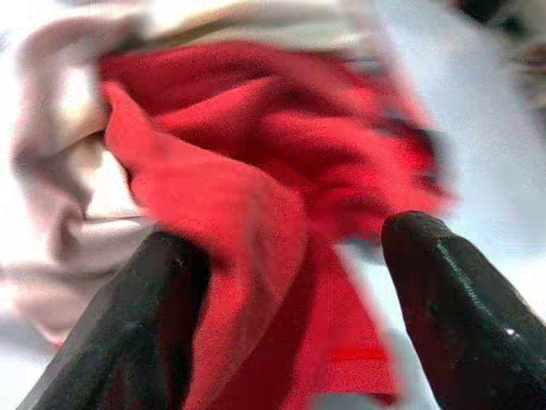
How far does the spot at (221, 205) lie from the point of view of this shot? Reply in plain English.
Maybe 0.074 m.
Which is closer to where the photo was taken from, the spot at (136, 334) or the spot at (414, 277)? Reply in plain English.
The spot at (136, 334) is the nearer one.
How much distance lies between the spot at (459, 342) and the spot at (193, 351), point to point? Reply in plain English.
~0.050 m
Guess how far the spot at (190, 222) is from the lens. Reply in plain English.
Roughly 0.070 m from the viewpoint.
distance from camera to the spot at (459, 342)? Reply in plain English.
0.063 m or so.
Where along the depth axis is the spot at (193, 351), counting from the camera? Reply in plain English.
It's roughly 0.069 m from the lens.
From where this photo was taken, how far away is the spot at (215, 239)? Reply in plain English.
Its depth is about 0.068 m.
